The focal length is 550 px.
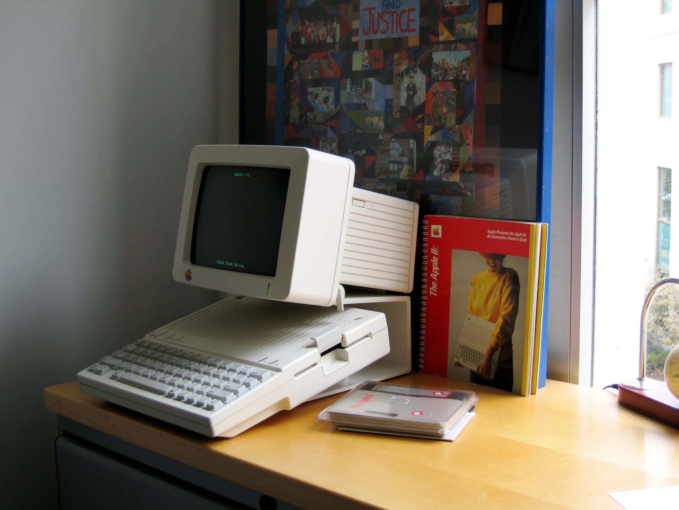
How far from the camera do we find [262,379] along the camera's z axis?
0.84m

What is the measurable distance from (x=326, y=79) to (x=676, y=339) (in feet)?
3.08

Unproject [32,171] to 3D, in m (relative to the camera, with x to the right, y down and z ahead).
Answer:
(-0.62, -0.17, 1.12)

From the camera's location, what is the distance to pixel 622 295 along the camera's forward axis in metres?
1.14

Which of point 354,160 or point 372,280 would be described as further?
point 354,160

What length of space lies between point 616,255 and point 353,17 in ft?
2.56

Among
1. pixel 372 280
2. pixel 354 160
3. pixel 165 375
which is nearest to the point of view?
pixel 165 375

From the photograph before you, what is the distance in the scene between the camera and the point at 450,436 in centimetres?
83

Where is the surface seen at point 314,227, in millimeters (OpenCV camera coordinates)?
(-41, -45, 906)

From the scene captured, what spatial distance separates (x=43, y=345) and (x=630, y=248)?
123 cm

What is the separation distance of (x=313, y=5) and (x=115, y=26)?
0.46 m

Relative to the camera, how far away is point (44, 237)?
116cm

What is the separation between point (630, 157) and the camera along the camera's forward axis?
43.4 inches

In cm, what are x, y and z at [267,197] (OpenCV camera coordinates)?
(-13, -10, 96)

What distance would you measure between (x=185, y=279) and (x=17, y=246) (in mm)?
359

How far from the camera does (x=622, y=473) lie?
0.74 m

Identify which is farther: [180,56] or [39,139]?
[180,56]

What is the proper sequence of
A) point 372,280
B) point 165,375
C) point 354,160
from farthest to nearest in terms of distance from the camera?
point 354,160 → point 372,280 → point 165,375

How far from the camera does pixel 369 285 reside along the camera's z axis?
1086 millimetres

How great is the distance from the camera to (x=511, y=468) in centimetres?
74

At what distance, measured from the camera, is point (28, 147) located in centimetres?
112

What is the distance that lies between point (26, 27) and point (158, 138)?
36 centimetres

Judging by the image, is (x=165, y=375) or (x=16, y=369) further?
(x=16, y=369)
